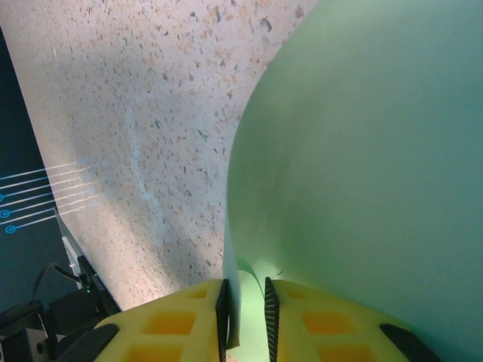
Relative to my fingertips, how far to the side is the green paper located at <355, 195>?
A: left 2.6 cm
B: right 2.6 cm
B
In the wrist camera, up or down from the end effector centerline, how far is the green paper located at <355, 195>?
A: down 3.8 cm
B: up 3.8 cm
B
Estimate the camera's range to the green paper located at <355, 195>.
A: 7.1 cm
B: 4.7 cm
A
